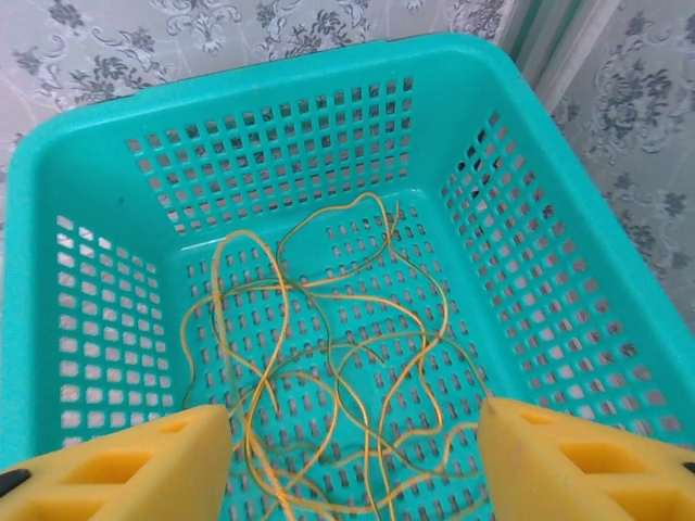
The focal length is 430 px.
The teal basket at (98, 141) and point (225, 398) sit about 16 cm from each other.
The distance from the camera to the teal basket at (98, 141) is 22 cm.
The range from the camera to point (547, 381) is 24 cm.
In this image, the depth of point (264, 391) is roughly 25 cm.
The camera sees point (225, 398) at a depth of 25 cm.
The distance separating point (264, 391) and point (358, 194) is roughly 15 cm.
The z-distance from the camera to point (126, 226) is 25 cm.
